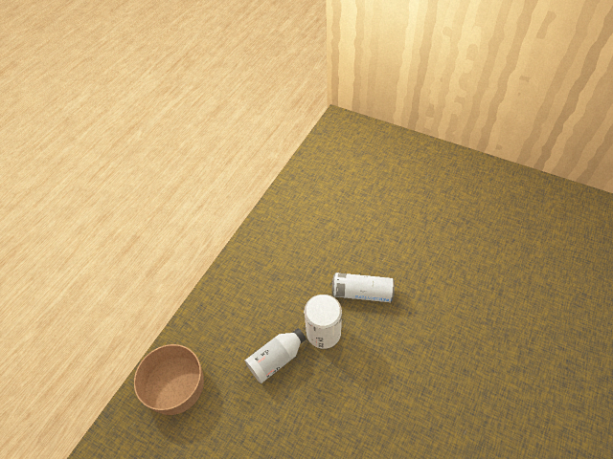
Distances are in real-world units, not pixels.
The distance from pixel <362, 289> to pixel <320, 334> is 15 cm.
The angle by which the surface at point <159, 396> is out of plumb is 90 deg.
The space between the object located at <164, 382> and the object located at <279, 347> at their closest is 9 cm.
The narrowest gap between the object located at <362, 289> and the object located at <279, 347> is 11 cm.
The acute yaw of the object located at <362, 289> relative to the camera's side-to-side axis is 8 deg.
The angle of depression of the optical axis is 54 deg.
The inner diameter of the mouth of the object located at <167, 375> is 13 cm.
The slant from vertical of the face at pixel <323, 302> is 90 deg.
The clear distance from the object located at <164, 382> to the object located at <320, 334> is 22 cm.
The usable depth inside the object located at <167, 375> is 5 cm.
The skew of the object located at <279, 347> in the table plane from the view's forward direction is 54 deg.
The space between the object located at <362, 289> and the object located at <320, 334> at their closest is 4 cm.
